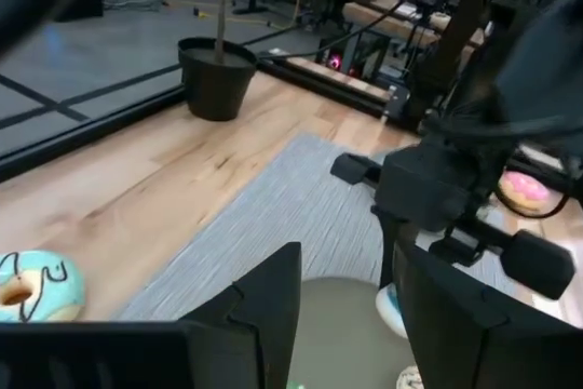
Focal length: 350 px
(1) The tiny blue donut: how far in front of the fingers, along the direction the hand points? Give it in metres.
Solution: 0.127
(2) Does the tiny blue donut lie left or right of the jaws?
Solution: left
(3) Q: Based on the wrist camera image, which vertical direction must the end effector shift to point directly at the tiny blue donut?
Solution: down
